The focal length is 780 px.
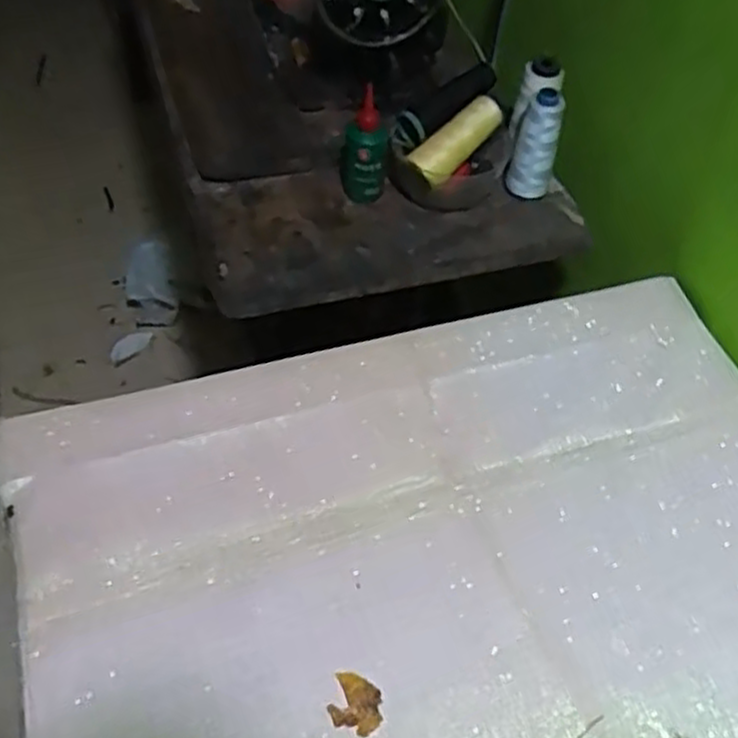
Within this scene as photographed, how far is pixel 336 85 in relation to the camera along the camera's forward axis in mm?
837

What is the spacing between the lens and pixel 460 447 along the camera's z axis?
61.7 centimetres

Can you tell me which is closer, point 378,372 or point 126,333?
point 378,372

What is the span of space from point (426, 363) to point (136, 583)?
0.919 feet

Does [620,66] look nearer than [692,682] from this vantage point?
No

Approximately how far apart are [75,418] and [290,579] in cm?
21.2

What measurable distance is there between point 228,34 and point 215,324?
26.20 inches

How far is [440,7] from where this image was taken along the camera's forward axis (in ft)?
2.54

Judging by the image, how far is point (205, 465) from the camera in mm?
606

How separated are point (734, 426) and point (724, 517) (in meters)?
0.09

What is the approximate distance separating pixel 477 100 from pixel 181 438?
0.43 metres

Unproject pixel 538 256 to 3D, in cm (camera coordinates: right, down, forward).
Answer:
(17.1, -11.3, 78.1)

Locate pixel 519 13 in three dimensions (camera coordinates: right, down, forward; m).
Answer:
(0.164, -0.385, 0.848)

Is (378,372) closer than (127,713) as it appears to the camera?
No

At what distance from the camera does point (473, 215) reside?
0.80 metres

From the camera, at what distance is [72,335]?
159.7cm

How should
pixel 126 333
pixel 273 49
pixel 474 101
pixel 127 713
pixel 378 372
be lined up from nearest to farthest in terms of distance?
1. pixel 127 713
2. pixel 378 372
3. pixel 474 101
4. pixel 273 49
5. pixel 126 333

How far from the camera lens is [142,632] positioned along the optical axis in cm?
52.9

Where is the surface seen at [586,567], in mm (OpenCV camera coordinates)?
(158, 144, 560)

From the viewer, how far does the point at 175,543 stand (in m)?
0.57

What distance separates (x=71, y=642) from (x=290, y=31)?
0.67 meters

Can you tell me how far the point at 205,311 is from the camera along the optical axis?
1550mm

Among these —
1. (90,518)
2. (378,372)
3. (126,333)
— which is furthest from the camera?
(126,333)
